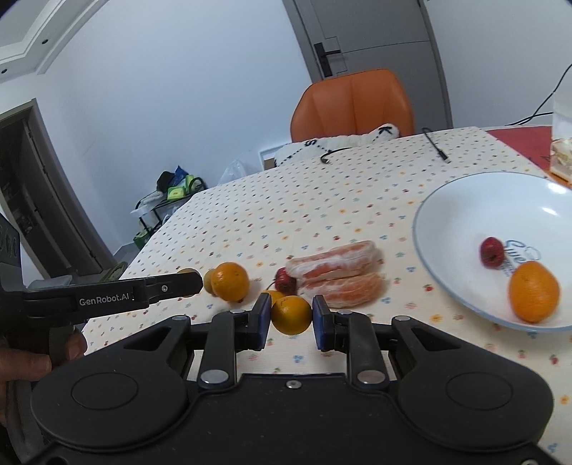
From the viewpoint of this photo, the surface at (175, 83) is 1.565 meters away.
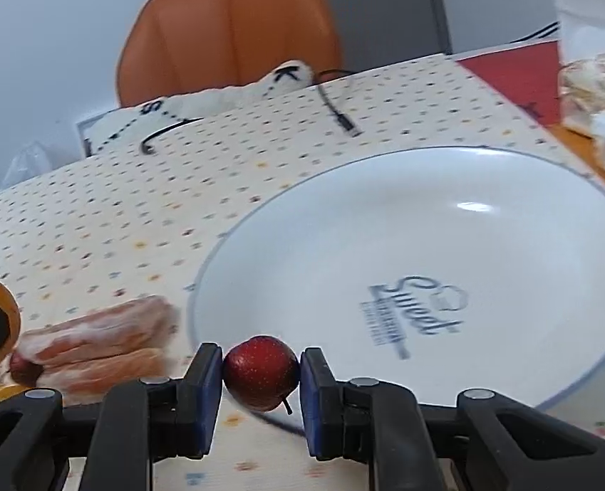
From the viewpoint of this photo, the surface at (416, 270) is 0.276 meters away.
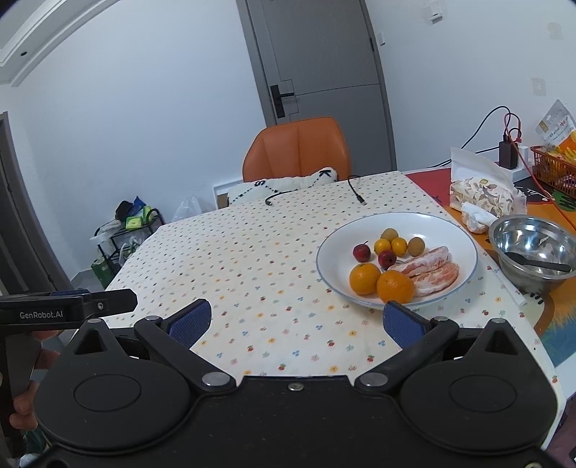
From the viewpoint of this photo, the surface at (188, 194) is 1.945 meters away.
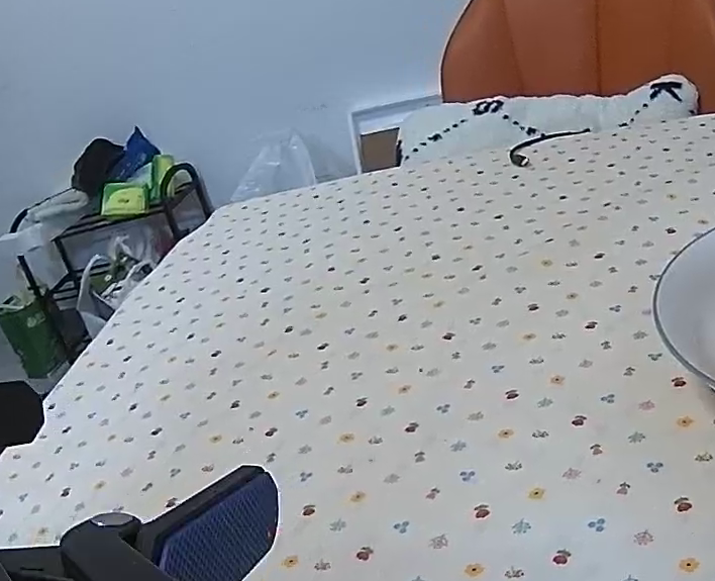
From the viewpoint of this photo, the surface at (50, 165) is 2.336 meters away.
